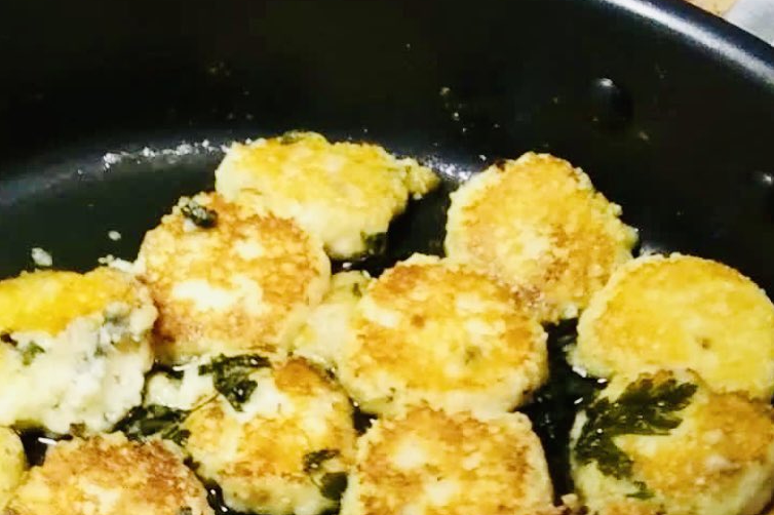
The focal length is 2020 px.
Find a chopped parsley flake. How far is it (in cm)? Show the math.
Location: (630, 421)
Endpoints: (581, 463), (691, 383)
Size in pixels = sqrt((691 - 581)^2 + (463 - 383)^2) = 136 px
Actual size: about 2.7 cm
Distance = focal length * actual size / size in pixels = 2020 * 2.7 / 136 = 40.1 cm
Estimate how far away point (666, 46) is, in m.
0.408
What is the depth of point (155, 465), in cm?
39.8
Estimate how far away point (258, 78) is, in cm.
45.7
